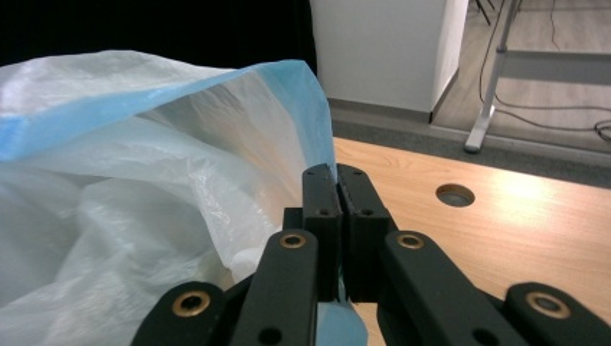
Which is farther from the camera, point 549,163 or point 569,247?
point 549,163

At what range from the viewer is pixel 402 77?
1.757 metres

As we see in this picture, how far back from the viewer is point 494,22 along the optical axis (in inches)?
131.23

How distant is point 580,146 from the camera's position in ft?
4.884

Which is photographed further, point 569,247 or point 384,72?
point 384,72

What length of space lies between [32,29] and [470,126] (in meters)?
1.944

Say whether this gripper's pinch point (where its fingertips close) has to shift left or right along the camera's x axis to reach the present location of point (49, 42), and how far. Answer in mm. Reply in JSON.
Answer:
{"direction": "left", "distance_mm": 864}

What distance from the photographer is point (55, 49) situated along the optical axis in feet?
3.498

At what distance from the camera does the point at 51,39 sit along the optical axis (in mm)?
1047

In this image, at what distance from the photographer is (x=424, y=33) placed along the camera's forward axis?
1.581m

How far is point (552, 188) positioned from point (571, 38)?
3.193 m

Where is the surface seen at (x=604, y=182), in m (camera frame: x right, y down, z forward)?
(1.250, 0.042, 1.299)

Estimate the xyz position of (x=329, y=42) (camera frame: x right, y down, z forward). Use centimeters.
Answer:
(14.7, -77.2, 185.9)

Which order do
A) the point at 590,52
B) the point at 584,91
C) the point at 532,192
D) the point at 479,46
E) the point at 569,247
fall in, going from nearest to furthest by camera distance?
the point at 569,247 < the point at 532,192 < the point at 590,52 < the point at 584,91 < the point at 479,46

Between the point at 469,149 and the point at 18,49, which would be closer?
the point at 18,49

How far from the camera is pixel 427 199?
0.432 meters

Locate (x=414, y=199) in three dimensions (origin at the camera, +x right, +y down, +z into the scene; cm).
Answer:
(15.2, 3.8, 43.5)

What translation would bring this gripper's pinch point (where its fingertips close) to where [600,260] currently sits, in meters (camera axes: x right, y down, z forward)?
(0.303, 0.086, 0.216)

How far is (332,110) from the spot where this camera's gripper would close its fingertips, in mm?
2051

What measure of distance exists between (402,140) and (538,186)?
132.6 cm

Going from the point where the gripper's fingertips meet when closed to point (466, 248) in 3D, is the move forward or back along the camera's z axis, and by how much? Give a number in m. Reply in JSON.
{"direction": "forward", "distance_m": 0.247}

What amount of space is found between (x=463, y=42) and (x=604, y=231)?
3086mm

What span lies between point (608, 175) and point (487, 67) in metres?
1.319

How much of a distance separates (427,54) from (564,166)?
0.826 meters

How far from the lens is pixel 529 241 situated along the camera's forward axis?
357 millimetres

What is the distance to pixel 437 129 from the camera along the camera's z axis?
1743 millimetres

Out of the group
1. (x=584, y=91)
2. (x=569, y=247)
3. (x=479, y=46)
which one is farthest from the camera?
(x=479, y=46)
